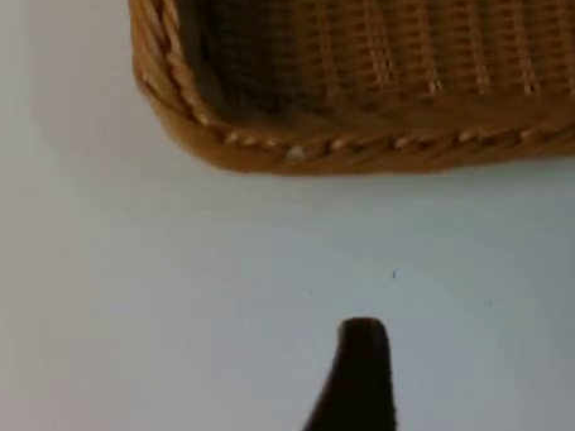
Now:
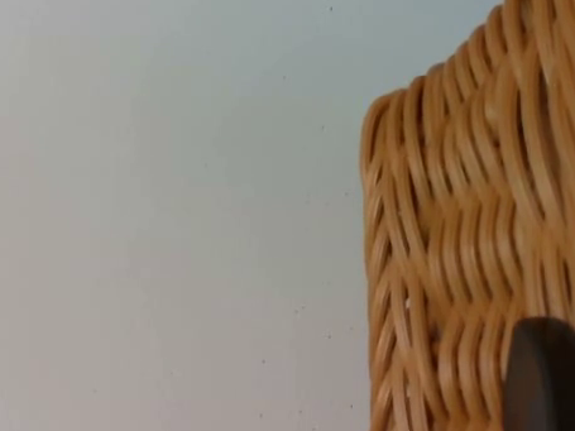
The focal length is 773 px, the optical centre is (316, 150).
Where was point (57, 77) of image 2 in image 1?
out of view
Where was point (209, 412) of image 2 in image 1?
[52, 24]
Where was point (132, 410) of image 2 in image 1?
out of view
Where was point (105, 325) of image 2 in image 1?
out of view
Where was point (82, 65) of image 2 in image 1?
out of view
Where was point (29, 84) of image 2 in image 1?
out of view
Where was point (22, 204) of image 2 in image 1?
out of view
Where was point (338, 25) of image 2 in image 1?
out of view
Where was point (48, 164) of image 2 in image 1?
out of view
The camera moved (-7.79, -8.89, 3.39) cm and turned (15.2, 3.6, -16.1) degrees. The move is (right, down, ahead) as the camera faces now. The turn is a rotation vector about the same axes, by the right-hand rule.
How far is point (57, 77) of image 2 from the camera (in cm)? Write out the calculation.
Same point in image 1: out of view, so can't triangulate
Estimated depth ≈ 28.6 cm
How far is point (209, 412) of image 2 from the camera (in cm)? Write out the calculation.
Same point in image 1: (52, 24)
Lens distortion: small
Corrected for the turn = (52, 24) rotated by (-15.2, -3.6, 16.1) degrees = (20, 152)
Shift in y = 152 - 412 = -260 px
Pixels from centre = 152 - 150 = 2 px
Depth = (focal length × move down - pixels from centre × move ahead) / shift = (773 × (-8.89) - 2 × 3.39) / (-260) = (-6871.97 - 6.78) / (-260) = -6878.75 / (-260) = 26.5 cm
